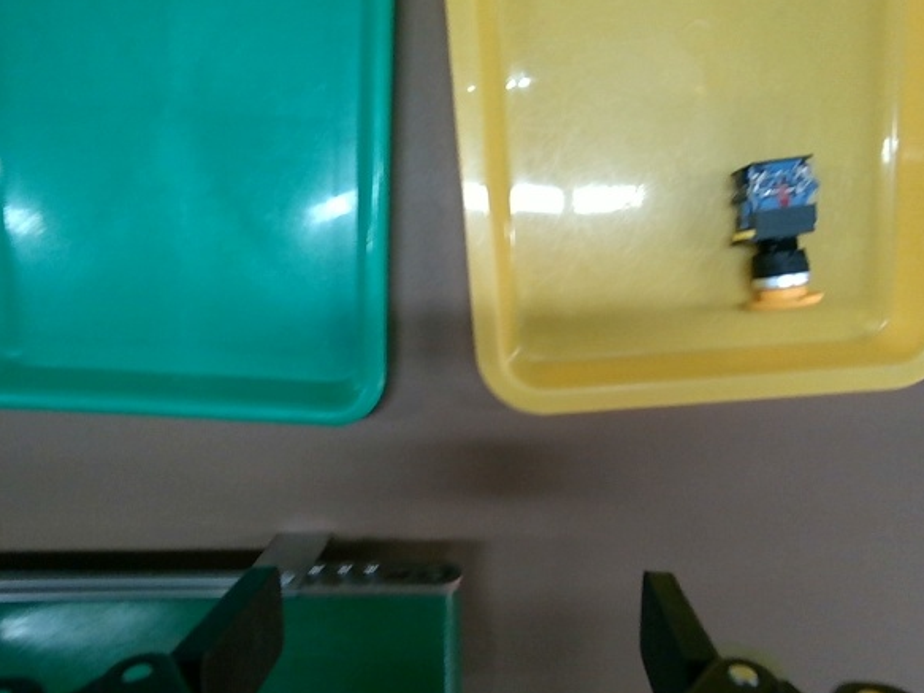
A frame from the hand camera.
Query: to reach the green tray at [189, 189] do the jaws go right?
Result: No.
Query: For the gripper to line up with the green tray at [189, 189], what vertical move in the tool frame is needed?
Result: Up: 13.6 cm.
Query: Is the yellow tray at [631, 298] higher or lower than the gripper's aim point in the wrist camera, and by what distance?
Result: Up: 7.5 cm.
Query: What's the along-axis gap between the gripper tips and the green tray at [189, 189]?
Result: 19.9 cm.
